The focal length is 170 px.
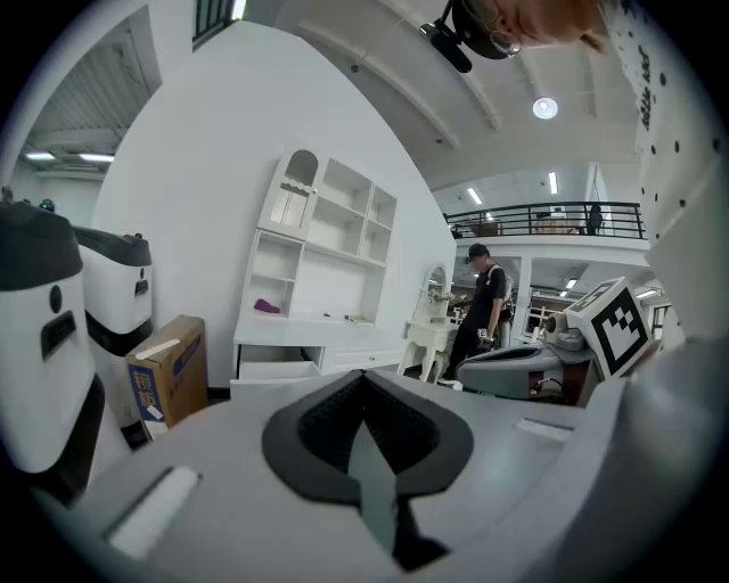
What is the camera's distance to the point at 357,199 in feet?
4.516

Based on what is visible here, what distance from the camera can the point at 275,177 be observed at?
2.750 ft

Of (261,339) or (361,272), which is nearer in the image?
(261,339)

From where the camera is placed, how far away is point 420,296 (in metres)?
2.123

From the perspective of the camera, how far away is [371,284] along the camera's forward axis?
1.521 m

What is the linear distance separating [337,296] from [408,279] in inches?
35.75

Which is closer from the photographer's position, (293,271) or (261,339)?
(261,339)

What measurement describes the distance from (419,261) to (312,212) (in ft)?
4.799

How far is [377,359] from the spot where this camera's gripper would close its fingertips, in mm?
946

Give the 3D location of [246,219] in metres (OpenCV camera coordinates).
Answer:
(-0.786, -0.466, 0.979)

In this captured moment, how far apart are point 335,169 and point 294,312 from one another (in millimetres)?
1127

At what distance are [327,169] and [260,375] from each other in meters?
1.386

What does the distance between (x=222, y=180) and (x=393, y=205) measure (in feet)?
4.392

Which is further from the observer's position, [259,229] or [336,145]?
[336,145]

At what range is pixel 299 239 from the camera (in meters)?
0.988

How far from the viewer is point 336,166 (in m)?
1.107

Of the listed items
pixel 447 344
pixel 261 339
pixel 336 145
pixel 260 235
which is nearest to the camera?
pixel 261 339

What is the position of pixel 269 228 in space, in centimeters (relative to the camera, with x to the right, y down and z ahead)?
(-53.2, -34.0, 87.1)

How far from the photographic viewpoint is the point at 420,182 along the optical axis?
6.452ft

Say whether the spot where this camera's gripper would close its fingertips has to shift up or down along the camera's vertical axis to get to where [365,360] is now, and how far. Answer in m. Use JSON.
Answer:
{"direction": "down", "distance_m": 0.352}

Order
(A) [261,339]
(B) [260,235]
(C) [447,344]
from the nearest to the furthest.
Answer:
(A) [261,339], (B) [260,235], (C) [447,344]

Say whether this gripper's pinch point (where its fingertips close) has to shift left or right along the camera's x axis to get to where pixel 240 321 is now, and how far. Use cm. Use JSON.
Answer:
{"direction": "left", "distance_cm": 62.3}

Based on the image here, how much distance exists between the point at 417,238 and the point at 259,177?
1.725 m

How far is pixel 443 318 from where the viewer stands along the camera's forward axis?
2231mm

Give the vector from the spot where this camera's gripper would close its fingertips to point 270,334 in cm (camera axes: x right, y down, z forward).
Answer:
(-43.5, 15.6, 60.8)

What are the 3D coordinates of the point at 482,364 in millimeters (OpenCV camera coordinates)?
(117, 76, 142)

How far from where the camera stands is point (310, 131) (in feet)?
3.612
